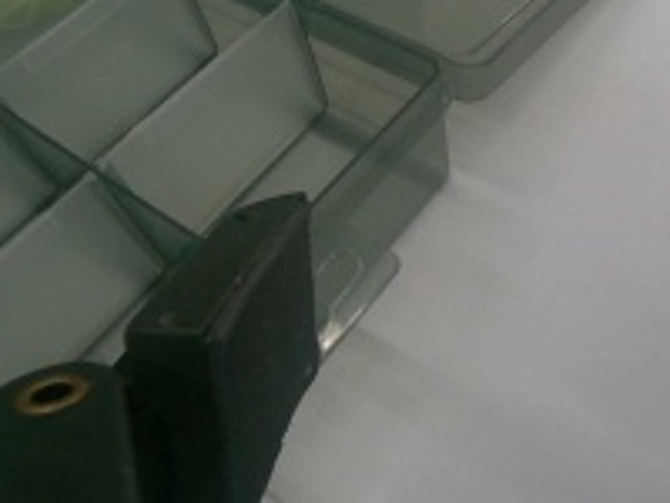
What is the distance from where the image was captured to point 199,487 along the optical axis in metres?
0.07

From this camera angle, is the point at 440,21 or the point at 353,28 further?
the point at 440,21

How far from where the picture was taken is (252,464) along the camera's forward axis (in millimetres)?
76

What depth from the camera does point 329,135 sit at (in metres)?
0.21

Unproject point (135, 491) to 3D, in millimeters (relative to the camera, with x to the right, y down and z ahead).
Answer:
(-14, 18, 59)

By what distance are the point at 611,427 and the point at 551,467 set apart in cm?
1.6

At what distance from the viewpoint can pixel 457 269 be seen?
18.3 cm

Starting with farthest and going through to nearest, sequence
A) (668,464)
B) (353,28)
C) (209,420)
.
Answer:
(353,28)
(668,464)
(209,420)

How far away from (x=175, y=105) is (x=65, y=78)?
1.90 inches

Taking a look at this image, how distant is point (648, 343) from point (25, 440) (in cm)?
13.6

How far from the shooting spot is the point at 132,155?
6.91 inches

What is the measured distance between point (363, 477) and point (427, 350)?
32mm

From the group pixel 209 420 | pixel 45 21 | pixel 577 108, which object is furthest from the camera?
pixel 45 21

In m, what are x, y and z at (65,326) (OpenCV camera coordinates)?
(-0.060, 0.017, 0.182)

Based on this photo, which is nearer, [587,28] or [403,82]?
[403,82]

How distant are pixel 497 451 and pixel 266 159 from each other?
101 millimetres

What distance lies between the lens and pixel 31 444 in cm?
6.5

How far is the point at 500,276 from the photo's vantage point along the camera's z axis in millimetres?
179

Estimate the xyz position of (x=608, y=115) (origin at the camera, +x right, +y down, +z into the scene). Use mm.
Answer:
(78, -39, 197)

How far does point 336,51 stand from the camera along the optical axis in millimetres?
191

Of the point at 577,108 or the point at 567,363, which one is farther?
the point at 577,108

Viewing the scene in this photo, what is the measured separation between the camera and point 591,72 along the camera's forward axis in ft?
0.68

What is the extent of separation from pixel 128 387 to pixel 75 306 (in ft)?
0.38
